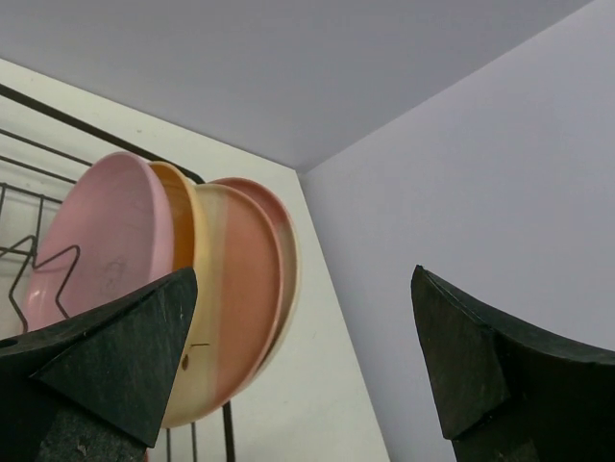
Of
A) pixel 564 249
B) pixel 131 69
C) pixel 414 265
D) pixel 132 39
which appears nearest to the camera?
pixel 132 39

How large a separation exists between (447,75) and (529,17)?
149 mm

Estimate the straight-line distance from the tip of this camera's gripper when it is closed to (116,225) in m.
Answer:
0.215

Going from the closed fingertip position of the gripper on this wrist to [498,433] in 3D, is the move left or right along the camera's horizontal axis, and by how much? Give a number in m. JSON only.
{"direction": "right", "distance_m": 0.044}

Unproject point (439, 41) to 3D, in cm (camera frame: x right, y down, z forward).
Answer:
(19.9, -29.9, 60.0)

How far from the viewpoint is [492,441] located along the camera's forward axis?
81 mm

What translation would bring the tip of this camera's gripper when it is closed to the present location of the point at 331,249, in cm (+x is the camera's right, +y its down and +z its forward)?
(4.0, 2.8, 69.6)

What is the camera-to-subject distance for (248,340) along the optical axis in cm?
27.2

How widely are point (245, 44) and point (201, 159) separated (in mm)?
198

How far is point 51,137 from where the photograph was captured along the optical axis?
41.0cm

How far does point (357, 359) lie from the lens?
78.2 cm

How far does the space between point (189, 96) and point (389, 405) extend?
66.5 cm

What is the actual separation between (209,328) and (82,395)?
189 mm

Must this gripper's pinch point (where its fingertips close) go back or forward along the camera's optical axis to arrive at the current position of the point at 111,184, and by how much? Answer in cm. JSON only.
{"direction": "forward", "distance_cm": 15.7}

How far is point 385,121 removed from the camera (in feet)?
2.578

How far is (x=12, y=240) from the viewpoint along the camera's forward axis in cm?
33.4

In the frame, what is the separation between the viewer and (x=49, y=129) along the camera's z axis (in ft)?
1.351

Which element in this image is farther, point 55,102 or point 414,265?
point 414,265

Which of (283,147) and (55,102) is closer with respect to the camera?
(55,102)

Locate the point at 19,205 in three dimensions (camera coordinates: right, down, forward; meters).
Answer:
(-0.278, -0.022, 0.351)

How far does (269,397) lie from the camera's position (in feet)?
1.691

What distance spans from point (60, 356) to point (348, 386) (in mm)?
674

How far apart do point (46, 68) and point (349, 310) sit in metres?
0.646

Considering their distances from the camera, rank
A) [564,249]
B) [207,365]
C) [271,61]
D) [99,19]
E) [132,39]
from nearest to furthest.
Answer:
[207,365], [99,19], [132,39], [271,61], [564,249]

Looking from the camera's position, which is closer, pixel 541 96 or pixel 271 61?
pixel 271 61

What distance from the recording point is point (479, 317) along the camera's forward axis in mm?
93

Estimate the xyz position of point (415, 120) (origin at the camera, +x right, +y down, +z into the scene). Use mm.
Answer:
(204, -220, 767)
